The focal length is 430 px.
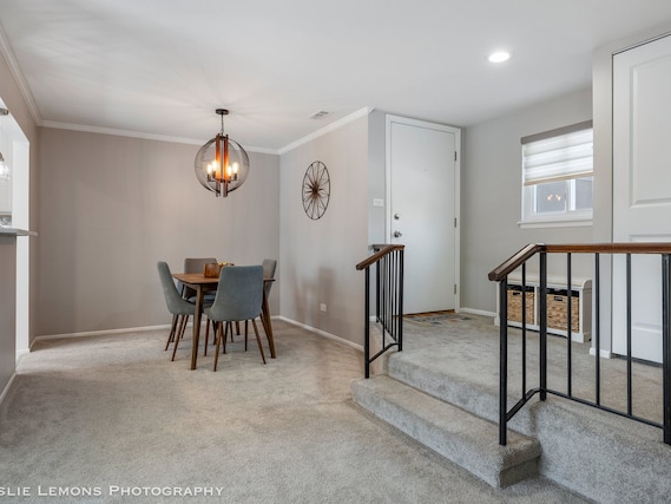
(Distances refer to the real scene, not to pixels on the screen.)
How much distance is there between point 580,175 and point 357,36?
7.83ft

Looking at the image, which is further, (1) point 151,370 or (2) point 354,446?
(1) point 151,370

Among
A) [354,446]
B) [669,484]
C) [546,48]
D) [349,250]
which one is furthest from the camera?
[349,250]

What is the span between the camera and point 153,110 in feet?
14.1

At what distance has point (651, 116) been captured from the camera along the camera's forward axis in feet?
8.81

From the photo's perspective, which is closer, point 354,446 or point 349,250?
point 354,446

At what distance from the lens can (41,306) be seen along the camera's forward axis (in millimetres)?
4788

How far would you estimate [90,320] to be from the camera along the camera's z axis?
5008 mm

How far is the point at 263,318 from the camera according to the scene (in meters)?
4.08

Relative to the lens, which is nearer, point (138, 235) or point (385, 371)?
point (385, 371)

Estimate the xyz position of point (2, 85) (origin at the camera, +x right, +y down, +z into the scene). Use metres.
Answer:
(-2.33, -1.16, 3.00)

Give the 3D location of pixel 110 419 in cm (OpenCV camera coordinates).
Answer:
(-138, 103, 263)

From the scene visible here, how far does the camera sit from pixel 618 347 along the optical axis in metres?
2.85

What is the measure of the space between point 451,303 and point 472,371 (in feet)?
7.62

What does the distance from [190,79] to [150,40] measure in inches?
26.0

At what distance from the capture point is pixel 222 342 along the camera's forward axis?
177 inches

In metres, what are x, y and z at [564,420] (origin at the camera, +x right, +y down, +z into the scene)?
(1.05, 0.77, 1.95)

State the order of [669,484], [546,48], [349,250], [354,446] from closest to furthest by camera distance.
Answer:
[669,484] < [354,446] < [546,48] < [349,250]

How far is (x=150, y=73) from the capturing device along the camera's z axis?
339 cm

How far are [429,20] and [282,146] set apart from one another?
354 centimetres

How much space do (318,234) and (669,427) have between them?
154 inches

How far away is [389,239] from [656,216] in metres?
2.24

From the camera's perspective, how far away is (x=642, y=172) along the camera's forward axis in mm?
2734
